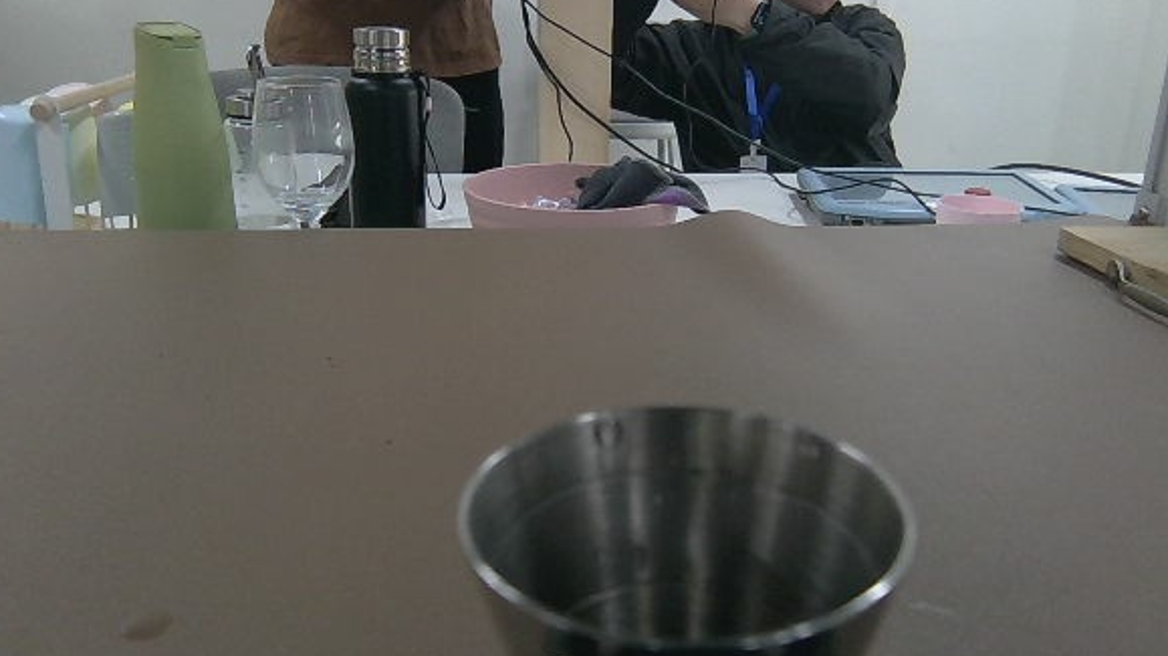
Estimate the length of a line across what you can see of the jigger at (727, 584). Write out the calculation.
Actual size ≈ 6.1 cm
Edges: (485, 584), (896, 584)
Apparent size = 896 - 485 = 411 px
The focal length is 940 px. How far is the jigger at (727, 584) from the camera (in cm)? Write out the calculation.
Depth = focal length * actual size / apparent size = 940 * 6.1 / 411 = 14.0 cm
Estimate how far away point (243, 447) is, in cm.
36.1
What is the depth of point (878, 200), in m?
1.122
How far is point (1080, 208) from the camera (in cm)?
107.9
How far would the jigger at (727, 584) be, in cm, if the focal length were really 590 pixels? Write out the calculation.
Depth = focal length * actual size / apparent size = 590 * 6.1 / 411 = 8.8 cm
